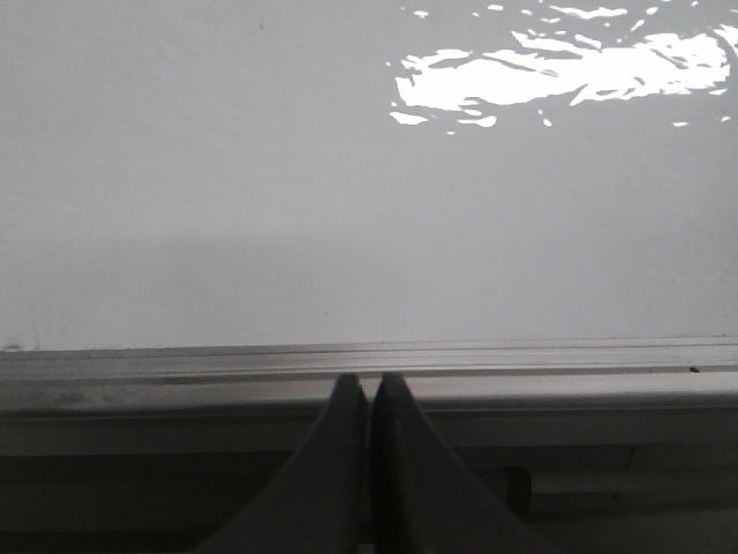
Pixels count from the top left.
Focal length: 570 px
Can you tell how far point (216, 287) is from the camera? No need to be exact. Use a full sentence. From the lens, point (216, 287) is about 0.19 m away.
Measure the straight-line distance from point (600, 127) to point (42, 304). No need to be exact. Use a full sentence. The Euclidean distance from point (600, 127) to point (42, 304) measures 0.20 m.
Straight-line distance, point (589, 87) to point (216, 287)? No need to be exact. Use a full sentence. As the crow flies, point (589, 87) to point (216, 287) is 0.14 m.
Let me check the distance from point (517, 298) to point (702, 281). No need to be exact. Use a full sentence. Going straight from point (517, 298) to point (702, 281) covers 0.06 m.
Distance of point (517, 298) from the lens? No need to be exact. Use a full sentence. From the lens, point (517, 298) is about 0.19 m away.
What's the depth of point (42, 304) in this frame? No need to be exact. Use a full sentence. The depth of point (42, 304) is 0.19 m.
